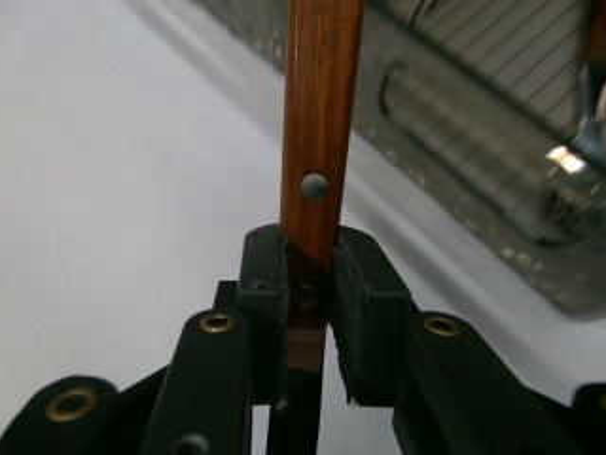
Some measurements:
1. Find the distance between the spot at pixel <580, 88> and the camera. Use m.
0.21 meters
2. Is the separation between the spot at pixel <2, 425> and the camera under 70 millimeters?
Nope
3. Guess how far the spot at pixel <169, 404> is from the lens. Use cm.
5 centimeters
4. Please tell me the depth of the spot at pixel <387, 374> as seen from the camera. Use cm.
7 centimeters
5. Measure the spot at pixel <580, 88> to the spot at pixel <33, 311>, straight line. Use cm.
28 centimeters
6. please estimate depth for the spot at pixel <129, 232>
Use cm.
19 centimeters
